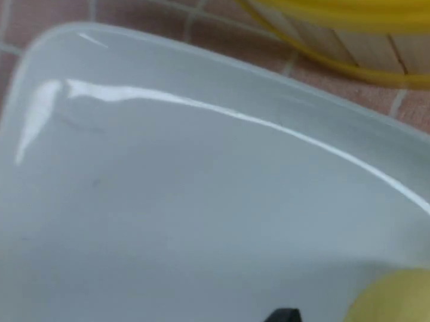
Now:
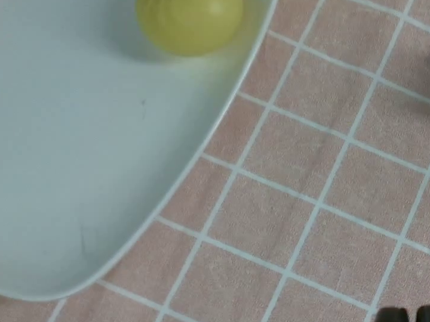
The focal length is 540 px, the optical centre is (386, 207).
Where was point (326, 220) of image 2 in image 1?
out of view
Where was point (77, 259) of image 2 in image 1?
out of view
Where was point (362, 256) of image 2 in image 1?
out of view
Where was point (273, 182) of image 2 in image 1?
out of view
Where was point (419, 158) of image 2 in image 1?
out of view
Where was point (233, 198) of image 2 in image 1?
out of view
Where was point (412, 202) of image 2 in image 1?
out of view
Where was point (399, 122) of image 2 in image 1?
out of view
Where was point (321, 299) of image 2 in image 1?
out of view
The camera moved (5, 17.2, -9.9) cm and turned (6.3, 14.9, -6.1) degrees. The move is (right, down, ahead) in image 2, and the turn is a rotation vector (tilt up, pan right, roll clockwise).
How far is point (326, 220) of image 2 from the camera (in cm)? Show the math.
Same point in image 1: out of view, so can't triangulate
Depth ≈ 28.8 cm
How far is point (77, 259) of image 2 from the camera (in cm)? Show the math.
Same point in image 1: out of view, so can't triangulate
Depth ≈ 27.2 cm
